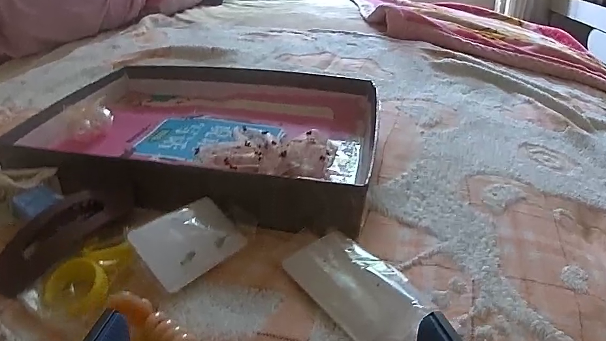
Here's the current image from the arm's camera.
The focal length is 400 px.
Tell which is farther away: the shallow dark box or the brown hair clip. the shallow dark box
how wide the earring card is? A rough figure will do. approx. 4 centimeters
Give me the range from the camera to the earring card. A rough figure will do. approx. 21 centimeters
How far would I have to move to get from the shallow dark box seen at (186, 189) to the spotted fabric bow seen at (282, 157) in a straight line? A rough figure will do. approx. 6 centimeters
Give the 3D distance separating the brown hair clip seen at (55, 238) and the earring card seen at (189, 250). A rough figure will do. approx. 8 centimeters
